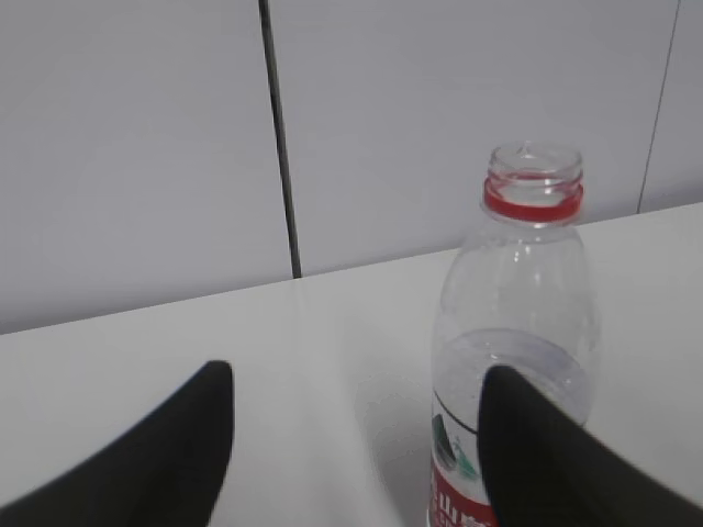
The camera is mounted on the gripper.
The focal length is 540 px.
the surface at <293, 216> or the surface at <674, 328> in front - The surface at <674, 328>
range to the surface at <12, 167> - 434 millimetres
the surface at <604, 261> to the surface at <388, 213> straight line - 211 millimetres
the surface at <388, 213> observed depth - 537 millimetres
distance from camera to the surface at <656, 54> - 528 millimetres
depth at the surface at <604, 261> - 520 millimetres
the surface at <489, 59> z distance from camera - 489 millimetres
